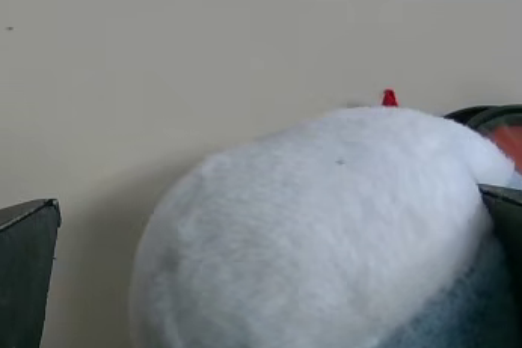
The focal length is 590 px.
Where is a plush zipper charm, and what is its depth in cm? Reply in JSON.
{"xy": [323, 264], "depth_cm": 8.1}
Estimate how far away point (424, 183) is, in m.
0.09
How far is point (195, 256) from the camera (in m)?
0.09
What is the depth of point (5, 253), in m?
0.08
